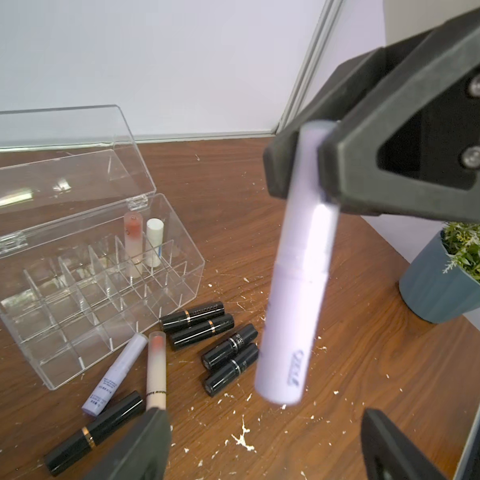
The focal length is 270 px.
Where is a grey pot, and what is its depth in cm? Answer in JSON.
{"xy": [441, 295], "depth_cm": 45.1}
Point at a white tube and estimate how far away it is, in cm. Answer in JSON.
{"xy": [305, 249], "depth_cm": 8.0}
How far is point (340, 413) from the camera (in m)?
0.341
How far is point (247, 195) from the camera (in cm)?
54.6
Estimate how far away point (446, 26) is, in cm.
8.3
